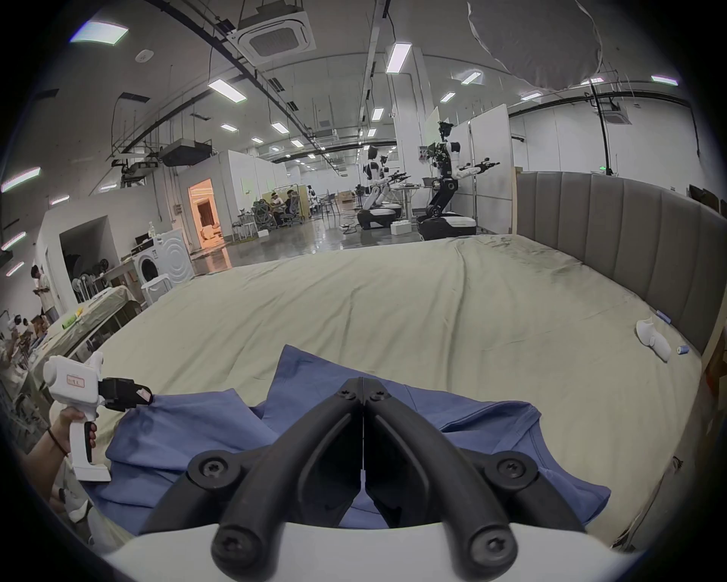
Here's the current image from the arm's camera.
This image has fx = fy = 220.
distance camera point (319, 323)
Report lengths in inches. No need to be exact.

18 inches or so.

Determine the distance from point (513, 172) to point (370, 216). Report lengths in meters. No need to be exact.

Somewhere around 3.12 meters.

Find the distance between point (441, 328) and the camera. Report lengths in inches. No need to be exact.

The depth is 15 inches.

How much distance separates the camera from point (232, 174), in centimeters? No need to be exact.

It's roughly 548 centimeters from the lens.

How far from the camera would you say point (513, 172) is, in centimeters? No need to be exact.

86 centimeters from the camera.

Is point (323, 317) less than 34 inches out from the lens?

yes

